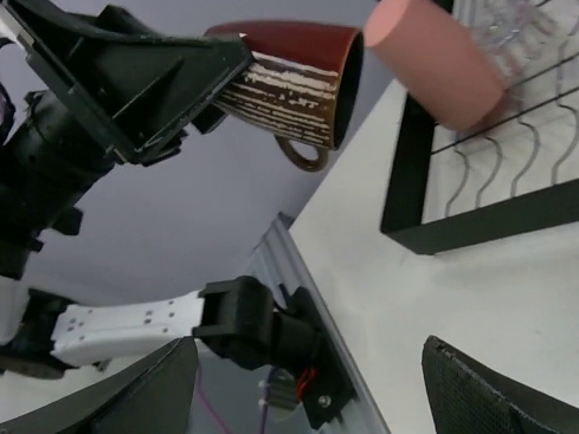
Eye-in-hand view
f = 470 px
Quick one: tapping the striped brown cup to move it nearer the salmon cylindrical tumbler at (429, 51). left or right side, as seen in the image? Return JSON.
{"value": "left"}
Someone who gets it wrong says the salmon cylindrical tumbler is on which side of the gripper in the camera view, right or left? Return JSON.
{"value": "left"}
